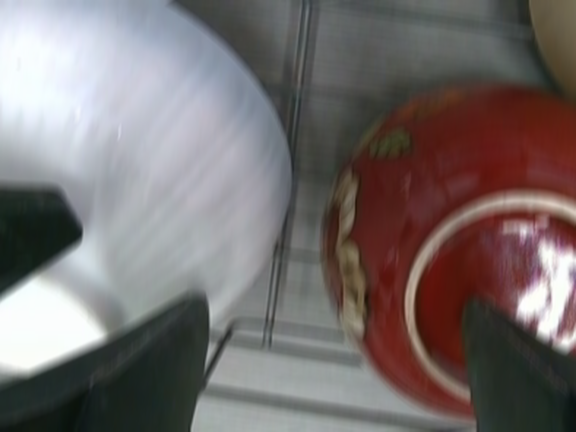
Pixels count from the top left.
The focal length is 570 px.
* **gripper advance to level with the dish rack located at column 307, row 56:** 11 cm
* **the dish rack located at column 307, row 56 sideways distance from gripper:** 1 cm to the left
